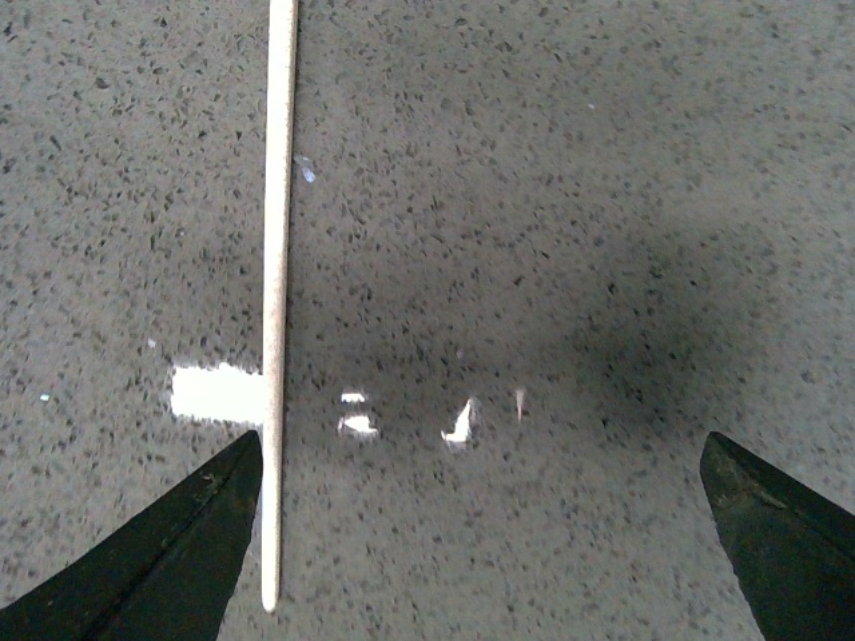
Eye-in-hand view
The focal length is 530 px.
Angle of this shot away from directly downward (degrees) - 6 degrees
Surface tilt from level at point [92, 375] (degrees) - 0 degrees
